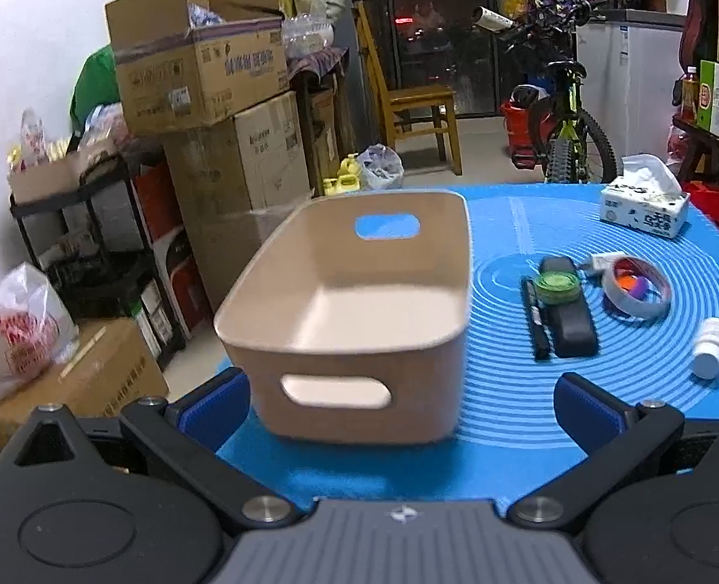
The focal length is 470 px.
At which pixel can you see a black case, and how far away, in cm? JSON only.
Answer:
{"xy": [572, 324], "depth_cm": 43.9}

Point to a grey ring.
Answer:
(638, 287)

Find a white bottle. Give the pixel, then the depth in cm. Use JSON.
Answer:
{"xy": [713, 349], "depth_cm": 34.1}

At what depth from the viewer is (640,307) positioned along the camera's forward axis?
0.437 m

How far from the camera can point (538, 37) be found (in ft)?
4.378

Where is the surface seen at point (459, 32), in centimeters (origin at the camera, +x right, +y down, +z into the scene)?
(69.5, -188.2, 293.4)

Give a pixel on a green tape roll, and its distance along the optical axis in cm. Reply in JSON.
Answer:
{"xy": [556, 283], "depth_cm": 47.3}

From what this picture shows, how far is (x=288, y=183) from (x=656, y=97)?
1.347m

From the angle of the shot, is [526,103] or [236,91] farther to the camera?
[526,103]

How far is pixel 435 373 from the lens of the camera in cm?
31.6

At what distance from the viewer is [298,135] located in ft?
4.686

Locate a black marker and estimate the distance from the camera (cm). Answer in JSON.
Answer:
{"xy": [535, 320], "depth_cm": 46.6}

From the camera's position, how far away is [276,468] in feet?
1.226

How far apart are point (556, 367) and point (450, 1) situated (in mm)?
3244

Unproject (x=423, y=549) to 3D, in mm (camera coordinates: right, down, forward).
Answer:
(7, 33, 53)

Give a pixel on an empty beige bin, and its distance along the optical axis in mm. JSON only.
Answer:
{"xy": [342, 316], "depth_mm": 554}

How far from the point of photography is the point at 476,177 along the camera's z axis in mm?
2247

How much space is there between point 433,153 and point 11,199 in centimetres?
228.0

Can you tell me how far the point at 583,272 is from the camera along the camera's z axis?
54.9 cm

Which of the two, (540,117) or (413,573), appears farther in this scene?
(540,117)

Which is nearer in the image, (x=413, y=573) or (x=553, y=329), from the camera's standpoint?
(x=413, y=573)

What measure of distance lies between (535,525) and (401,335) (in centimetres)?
45.4

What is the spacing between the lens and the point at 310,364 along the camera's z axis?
32.3 centimetres
